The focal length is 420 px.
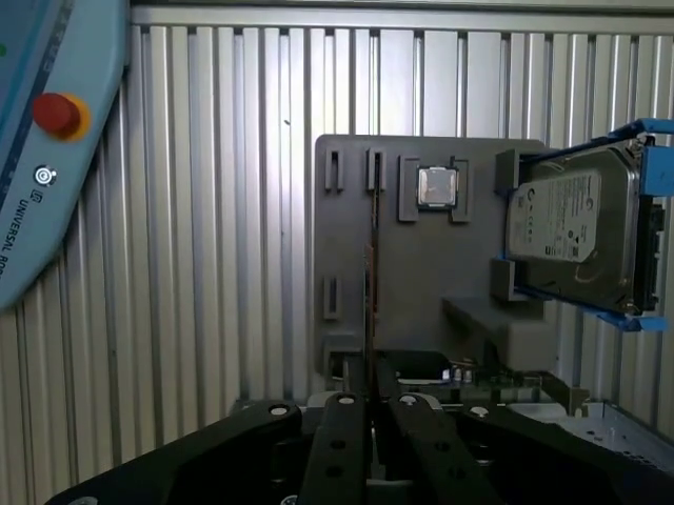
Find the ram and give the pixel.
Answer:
[371, 276]

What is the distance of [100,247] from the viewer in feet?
1.21

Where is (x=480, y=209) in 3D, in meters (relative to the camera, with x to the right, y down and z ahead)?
(0.127, -0.042, 0.370)

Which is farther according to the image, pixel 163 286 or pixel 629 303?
pixel 163 286

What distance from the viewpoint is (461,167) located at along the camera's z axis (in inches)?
14.10

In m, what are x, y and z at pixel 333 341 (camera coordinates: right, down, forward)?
(-0.004, 0.074, 0.369)

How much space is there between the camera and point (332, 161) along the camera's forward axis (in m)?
0.35

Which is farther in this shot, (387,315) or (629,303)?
(387,315)

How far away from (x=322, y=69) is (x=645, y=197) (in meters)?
0.26

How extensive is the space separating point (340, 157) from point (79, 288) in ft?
0.85

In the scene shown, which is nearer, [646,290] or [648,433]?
[646,290]

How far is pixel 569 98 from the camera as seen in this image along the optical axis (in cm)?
37.5

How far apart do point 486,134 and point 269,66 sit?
0.20 m

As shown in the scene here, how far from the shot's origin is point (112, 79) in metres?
0.33

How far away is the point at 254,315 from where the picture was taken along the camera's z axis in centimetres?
37.9

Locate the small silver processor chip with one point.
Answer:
[436, 187]

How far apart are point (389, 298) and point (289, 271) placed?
0.305 feet

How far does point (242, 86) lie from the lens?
0.36 m

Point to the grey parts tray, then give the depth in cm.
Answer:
(421, 274), 37.3 cm

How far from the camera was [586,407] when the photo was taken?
1.270 feet
